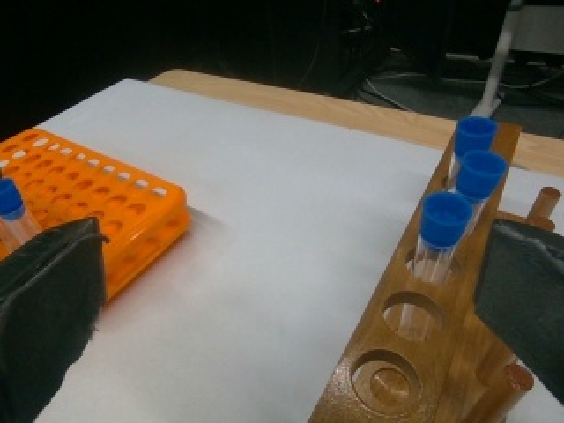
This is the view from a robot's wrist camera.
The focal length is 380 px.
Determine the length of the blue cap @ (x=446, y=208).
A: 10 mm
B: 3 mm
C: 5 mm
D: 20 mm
D
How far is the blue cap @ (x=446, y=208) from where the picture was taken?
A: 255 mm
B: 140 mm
B
